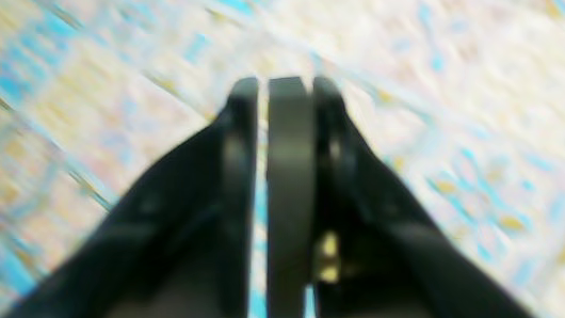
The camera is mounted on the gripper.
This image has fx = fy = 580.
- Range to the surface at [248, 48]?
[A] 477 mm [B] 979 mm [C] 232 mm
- [A]
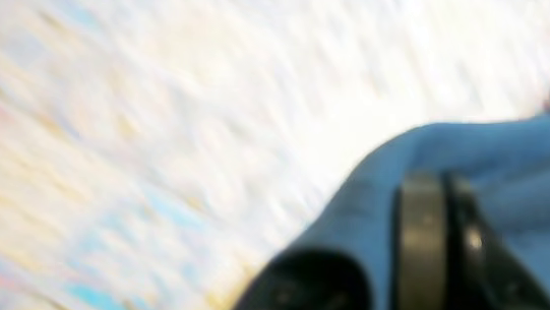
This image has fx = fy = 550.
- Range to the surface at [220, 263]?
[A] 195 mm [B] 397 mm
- [B]
